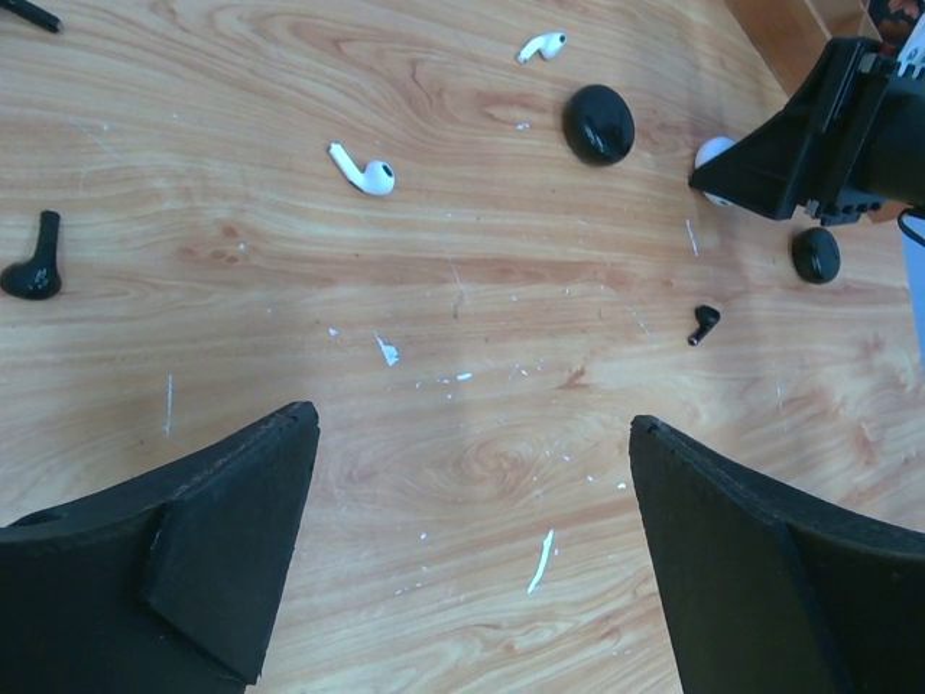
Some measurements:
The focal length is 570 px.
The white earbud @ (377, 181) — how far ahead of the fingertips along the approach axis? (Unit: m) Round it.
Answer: 0.14 m
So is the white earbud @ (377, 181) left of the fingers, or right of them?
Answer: left
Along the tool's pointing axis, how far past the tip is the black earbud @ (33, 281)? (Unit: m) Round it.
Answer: 0.05 m
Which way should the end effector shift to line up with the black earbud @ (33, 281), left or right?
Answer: left
